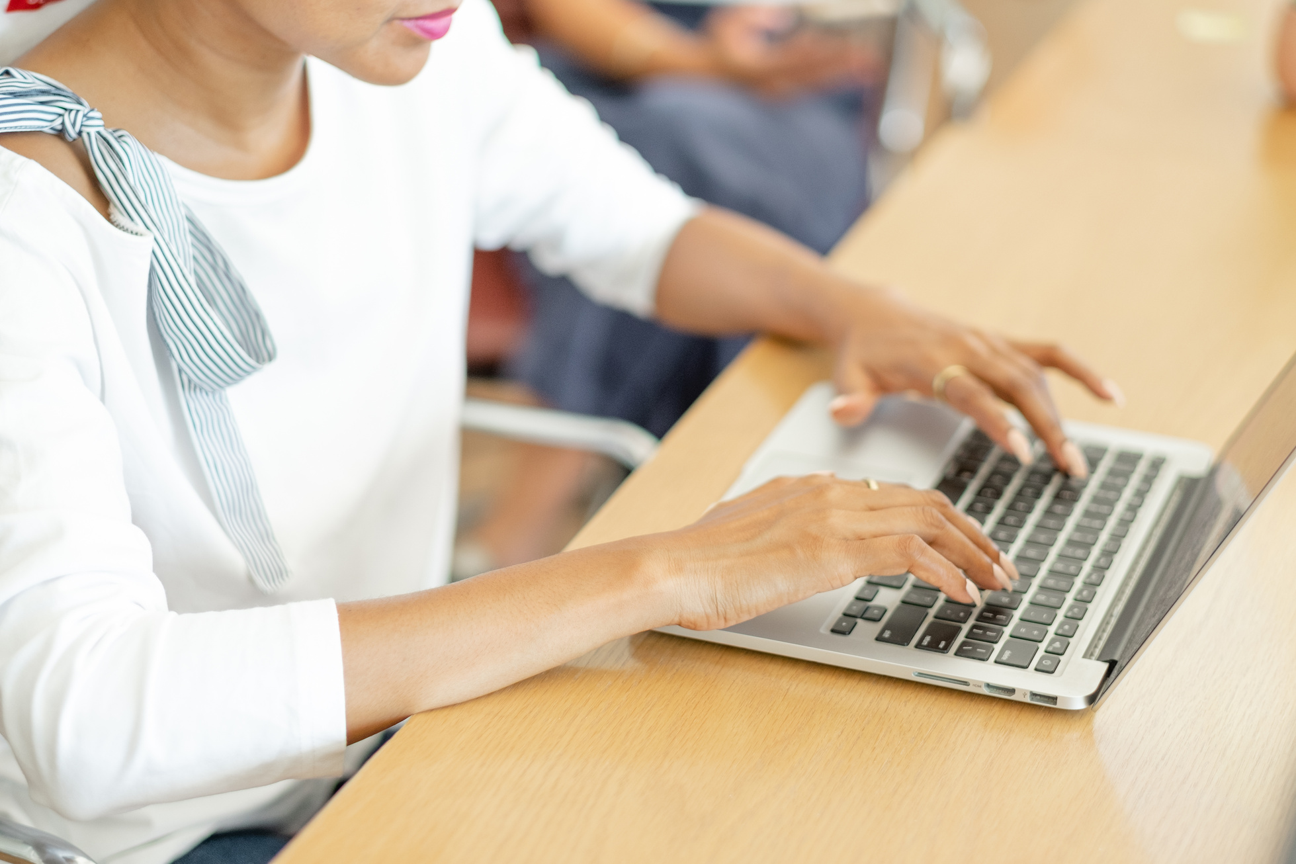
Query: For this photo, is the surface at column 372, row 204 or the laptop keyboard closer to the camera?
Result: Comparing the surface at column 372, row 204 with the laptop keyboard, the nearer to the camera is the laptop keyboard.
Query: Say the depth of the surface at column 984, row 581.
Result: The surface at column 984, row 581 sits 104.5 cm from the camera.
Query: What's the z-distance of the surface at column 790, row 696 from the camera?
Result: The surface at column 790, row 696 has a depth from the camera of 100.7 cm.
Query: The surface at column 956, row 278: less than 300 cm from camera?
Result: yes
